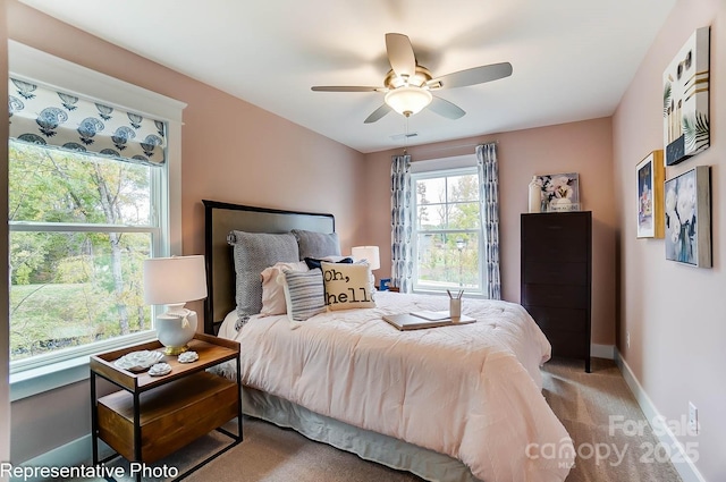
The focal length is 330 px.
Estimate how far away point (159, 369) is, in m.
1.811
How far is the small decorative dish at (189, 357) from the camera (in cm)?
200.8
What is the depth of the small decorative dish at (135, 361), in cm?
191.0
